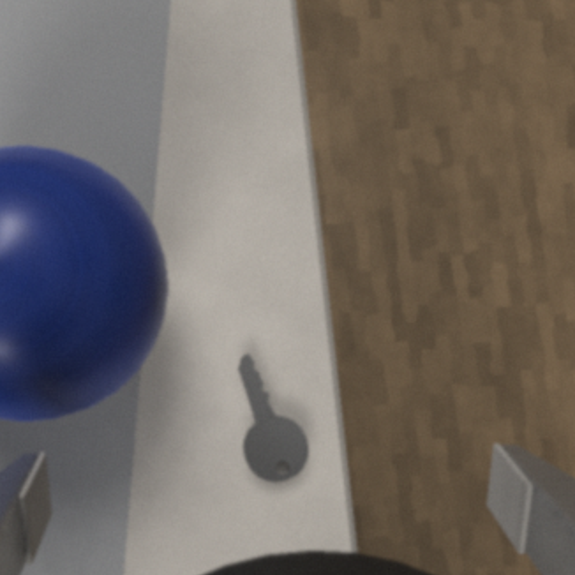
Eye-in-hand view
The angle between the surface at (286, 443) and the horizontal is 0°.
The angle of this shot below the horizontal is 81°.
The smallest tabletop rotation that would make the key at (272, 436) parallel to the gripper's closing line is 64°.
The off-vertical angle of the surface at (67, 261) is 66°.
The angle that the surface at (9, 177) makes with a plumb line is 53°.
